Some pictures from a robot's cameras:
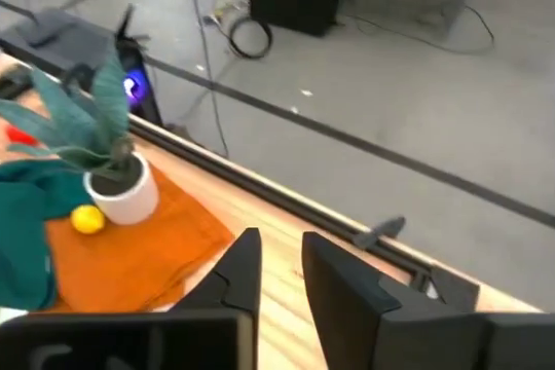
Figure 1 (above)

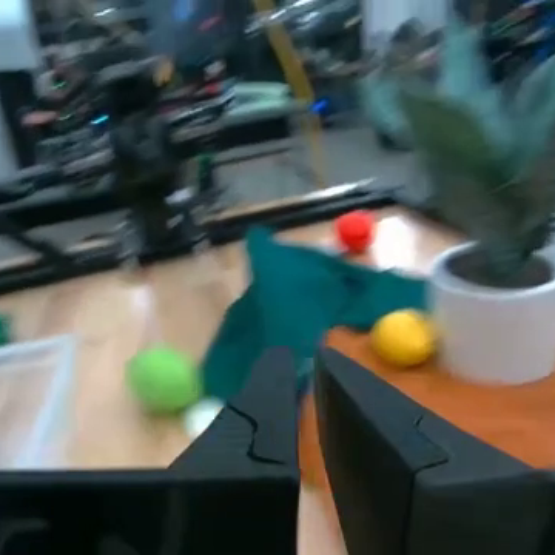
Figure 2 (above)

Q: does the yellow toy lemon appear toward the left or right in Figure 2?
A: right
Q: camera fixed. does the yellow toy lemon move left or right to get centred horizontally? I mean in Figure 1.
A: right
